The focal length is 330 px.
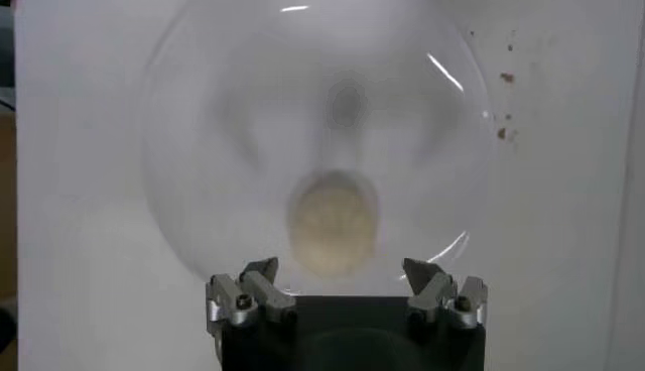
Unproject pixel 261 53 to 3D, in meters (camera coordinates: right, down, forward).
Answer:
(-0.057, -0.117, 0.289)

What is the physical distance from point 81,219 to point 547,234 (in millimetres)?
461

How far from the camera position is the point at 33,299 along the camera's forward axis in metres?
0.29

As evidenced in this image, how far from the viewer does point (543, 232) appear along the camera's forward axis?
0.35 metres

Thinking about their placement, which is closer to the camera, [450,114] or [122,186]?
[122,186]

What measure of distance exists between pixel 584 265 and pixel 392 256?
22.3 centimetres

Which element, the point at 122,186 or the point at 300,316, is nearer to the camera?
the point at 300,316

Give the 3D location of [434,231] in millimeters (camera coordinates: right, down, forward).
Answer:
(110, 45, 333)

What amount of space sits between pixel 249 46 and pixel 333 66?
0.247 feet

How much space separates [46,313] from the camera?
292 mm

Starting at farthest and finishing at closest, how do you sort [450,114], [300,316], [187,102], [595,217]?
[595,217]
[450,114]
[187,102]
[300,316]

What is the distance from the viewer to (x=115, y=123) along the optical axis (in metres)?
0.29

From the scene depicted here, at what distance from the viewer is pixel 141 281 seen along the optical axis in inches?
11.82

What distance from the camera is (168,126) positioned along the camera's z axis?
0.911ft

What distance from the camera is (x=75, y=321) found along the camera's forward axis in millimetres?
296

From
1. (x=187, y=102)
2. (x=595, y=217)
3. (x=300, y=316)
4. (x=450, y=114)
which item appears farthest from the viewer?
(x=595, y=217)

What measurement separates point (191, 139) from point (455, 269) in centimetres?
28.6

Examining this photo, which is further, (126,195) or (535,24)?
(535,24)

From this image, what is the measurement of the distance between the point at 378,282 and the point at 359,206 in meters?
0.08

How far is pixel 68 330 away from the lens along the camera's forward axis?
0.30 metres

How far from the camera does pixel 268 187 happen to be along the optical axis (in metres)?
0.31

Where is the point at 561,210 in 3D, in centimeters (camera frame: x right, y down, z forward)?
(25.4, 2.5, 35.3)

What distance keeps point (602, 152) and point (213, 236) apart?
41.3 cm
